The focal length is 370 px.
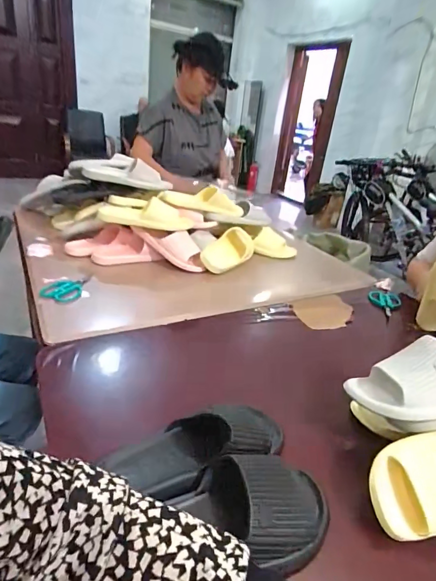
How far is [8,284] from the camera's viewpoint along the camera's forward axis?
2.240 metres

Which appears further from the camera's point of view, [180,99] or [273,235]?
[180,99]

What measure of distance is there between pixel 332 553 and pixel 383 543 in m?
0.064

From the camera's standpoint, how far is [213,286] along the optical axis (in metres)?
1.013

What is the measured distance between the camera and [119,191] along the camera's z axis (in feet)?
3.737

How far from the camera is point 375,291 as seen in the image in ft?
3.579

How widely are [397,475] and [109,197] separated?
103.9 centimetres

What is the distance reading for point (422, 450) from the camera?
0.462 meters

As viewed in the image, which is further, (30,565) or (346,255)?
(346,255)

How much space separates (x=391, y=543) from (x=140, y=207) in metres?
1.008

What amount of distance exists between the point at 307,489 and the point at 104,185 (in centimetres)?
100.7

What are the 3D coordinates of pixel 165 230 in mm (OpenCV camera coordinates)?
(-151, -172, 1059)

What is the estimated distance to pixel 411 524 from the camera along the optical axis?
434 millimetres

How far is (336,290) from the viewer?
1.097m

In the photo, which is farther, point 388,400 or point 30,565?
point 388,400

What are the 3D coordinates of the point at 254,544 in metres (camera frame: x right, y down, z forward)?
(0.036, 0.251, 0.363)

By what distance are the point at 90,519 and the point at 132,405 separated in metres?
0.489

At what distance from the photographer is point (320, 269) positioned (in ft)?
3.842

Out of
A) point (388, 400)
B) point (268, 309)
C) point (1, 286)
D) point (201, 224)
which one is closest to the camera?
point (388, 400)

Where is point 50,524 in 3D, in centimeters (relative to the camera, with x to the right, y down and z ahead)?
(-11.6, 16.2, 25.3)

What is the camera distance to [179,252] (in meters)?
1.050

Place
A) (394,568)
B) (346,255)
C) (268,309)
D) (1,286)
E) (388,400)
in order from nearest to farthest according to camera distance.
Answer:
1. (394,568)
2. (388,400)
3. (268,309)
4. (346,255)
5. (1,286)

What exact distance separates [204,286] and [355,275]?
0.501 meters
